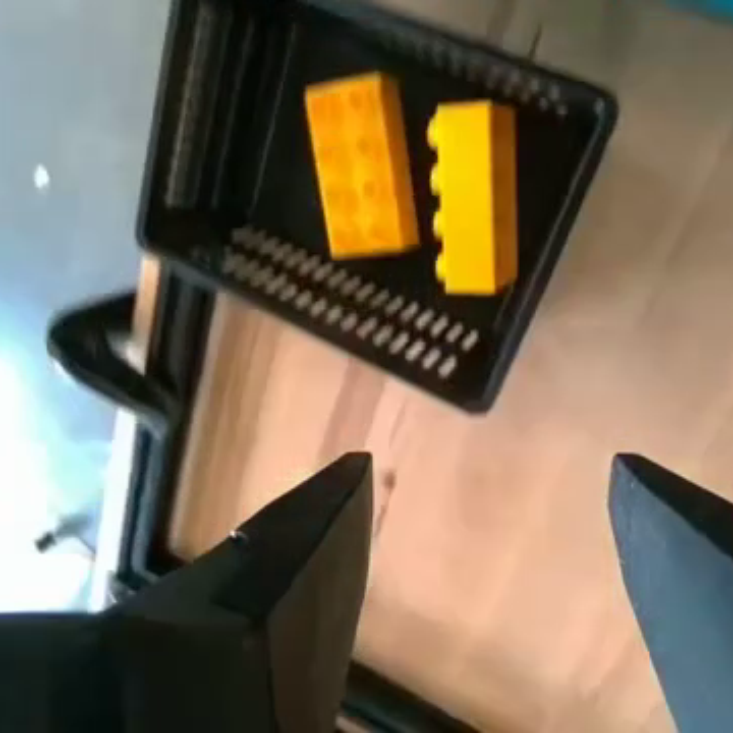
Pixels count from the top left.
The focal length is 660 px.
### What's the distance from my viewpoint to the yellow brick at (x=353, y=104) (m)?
0.242 metres

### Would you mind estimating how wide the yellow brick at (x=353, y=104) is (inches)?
1.3 inches

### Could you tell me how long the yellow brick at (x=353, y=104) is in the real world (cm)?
6.5 centimetres

